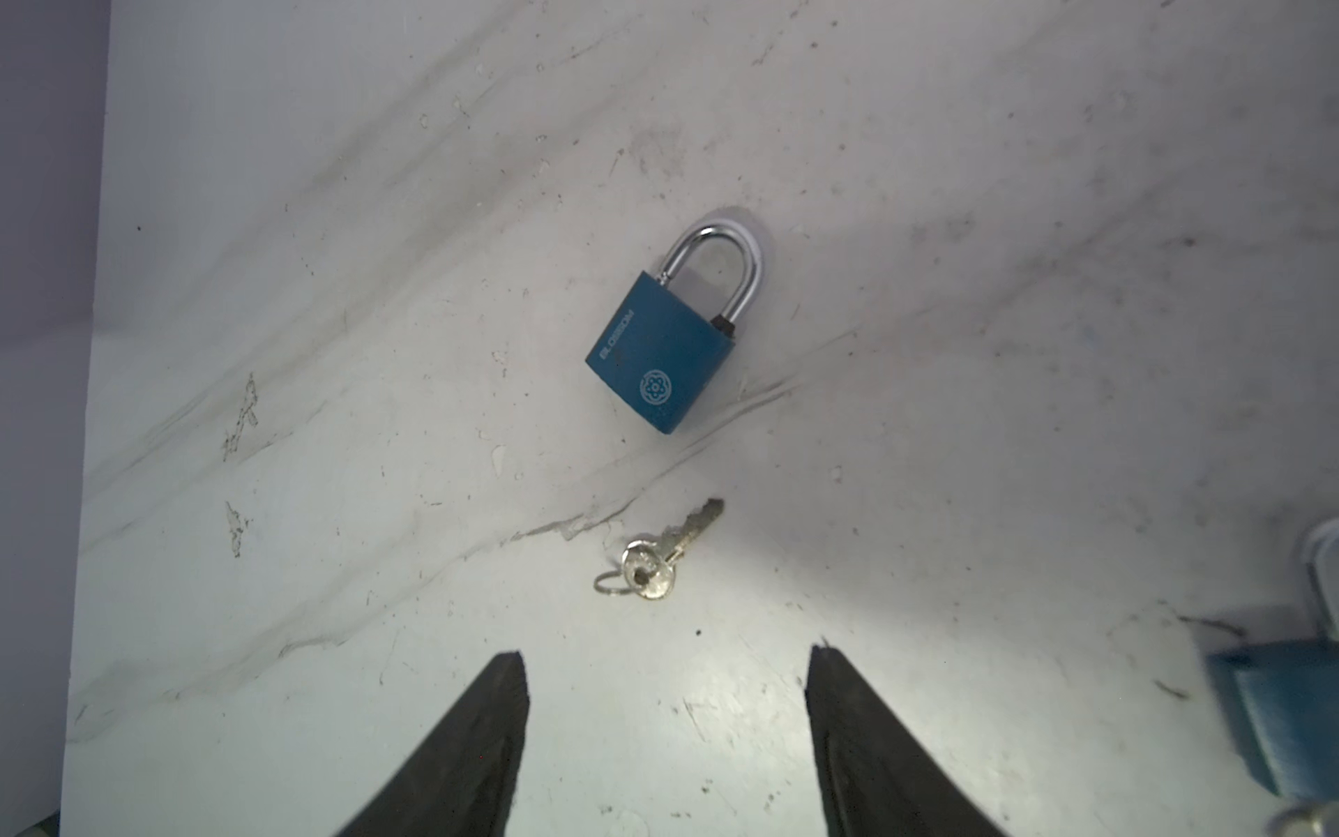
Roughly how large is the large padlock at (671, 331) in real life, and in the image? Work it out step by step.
True size: about 6.4 cm
Edge pixels: (623, 400), (745, 227)
Size in pixels = sqrt((745 - 623)^2 + (400 - 227)^2) = 212 px
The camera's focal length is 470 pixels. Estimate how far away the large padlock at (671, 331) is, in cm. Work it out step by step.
Depth = focal length * true size / size in pixels = 470 * 6.4 / 212 = 14.2 cm
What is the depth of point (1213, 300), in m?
0.11
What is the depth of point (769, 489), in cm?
14.6
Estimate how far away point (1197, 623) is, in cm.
10.9
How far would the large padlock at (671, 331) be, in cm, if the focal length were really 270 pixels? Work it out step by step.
Depth = focal length * true size / size in pixels = 270 * 6.4 / 212 = 8.2 cm
